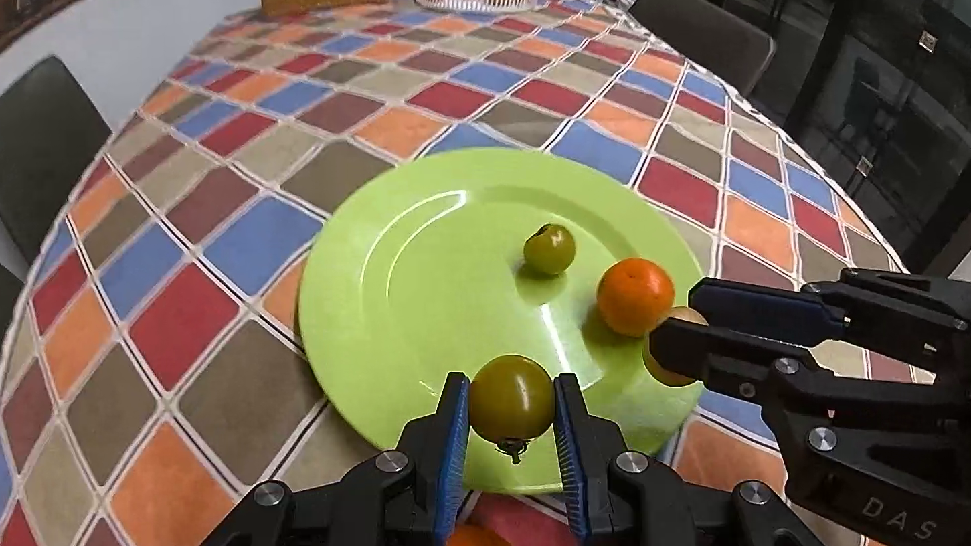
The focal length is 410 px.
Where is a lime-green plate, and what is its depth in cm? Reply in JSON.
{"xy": [409, 295], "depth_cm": 20.9}
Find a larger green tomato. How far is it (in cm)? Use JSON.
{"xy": [512, 397], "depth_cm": 10.7}
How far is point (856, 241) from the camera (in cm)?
32.1
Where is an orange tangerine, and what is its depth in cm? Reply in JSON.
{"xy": [634, 296], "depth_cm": 18.9}
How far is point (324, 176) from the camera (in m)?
0.273
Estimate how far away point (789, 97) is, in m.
1.172
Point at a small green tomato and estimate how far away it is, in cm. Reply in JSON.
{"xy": [549, 249], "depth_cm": 21.5}
